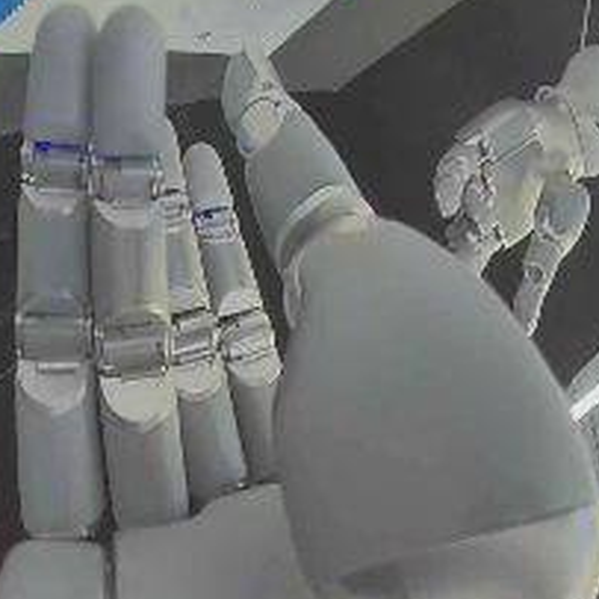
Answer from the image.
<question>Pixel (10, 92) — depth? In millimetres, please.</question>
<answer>175</answer>
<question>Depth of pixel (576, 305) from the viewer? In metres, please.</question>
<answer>1.065</answer>
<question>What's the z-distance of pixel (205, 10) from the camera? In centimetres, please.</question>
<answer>22.9</answer>
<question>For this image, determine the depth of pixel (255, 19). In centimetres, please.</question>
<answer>28.3</answer>
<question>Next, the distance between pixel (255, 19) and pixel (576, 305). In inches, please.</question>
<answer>47.8</answer>
